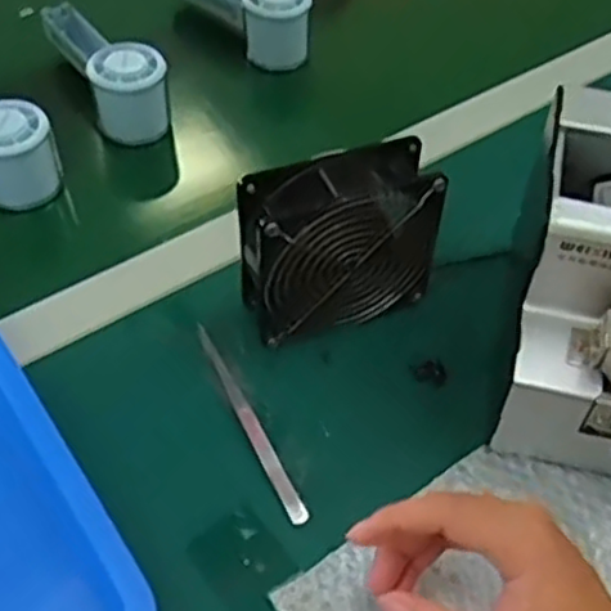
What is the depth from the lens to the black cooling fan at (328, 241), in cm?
53.9
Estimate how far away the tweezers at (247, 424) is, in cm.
52.3
